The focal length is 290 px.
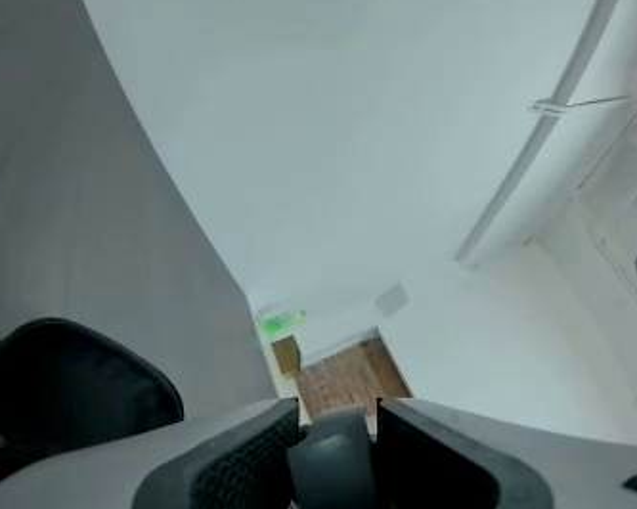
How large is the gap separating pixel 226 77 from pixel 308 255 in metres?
0.669

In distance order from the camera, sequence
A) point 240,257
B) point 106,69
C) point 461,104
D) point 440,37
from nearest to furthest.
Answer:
point 106,69 < point 440,37 < point 461,104 < point 240,257

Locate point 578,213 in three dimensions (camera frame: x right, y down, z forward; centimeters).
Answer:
(172.7, -28.6, 150.0)

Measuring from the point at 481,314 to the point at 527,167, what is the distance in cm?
104.6

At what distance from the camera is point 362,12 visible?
1.364 feet

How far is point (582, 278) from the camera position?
1564 mm

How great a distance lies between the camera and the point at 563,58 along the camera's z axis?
0.612 metres

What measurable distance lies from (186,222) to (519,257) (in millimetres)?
2173

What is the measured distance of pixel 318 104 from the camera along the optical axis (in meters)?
0.553

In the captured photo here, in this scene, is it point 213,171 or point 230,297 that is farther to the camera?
point 230,297

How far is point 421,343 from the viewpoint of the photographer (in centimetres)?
162.6

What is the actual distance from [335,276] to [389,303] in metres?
0.581

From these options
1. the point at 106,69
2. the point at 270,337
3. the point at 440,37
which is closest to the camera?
the point at 106,69

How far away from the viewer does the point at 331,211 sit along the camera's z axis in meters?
0.868

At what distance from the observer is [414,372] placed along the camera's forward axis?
154.8cm

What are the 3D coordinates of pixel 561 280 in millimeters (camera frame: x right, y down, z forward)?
(1789, 186, 1723)

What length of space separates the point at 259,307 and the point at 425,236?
809 millimetres

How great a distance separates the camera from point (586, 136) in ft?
3.134

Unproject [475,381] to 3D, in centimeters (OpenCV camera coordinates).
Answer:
(92.0, 75.4, 147.6)

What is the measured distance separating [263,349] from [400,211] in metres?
0.733

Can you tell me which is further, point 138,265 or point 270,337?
point 270,337

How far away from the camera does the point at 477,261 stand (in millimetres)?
1743

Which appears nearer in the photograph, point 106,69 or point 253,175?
point 106,69
